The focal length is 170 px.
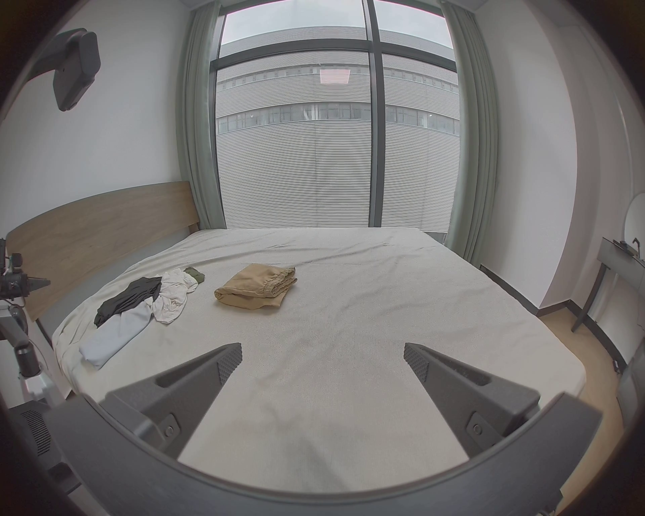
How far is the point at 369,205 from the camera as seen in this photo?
4.727 ft

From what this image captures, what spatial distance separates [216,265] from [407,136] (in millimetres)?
1585

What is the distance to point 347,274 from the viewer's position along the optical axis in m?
0.681

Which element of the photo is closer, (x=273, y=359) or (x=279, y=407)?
(x=279, y=407)

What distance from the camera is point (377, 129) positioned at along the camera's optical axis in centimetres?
109.1

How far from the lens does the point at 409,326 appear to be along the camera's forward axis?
416mm

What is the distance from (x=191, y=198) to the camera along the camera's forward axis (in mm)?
1284

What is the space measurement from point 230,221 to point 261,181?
0.482 metres

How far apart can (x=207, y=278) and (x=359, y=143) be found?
1.426 m

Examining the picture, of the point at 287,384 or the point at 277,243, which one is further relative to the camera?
the point at 277,243

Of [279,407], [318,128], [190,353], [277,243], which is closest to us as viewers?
[279,407]

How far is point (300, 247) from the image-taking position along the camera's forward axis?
0.959m

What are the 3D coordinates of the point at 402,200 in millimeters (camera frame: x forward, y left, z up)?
(1327, -670, 486)

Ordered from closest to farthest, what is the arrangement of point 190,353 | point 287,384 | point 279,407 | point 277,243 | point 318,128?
1. point 279,407
2. point 287,384
3. point 190,353
4. point 277,243
5. point 318,128

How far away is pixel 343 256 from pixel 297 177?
904 millimetres

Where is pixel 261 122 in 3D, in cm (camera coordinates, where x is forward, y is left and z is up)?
(119.0, 50.4, 114.7)

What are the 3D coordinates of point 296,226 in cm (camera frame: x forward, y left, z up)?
(152.5, 22.2, 28.8)

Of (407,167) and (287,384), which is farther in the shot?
(407,167)

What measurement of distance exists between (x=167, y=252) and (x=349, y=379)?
1.276m

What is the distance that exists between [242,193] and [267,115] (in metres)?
0.712

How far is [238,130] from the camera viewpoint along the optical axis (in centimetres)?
121.1

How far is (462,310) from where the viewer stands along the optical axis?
1.457ft

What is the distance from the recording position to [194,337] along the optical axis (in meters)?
0.389
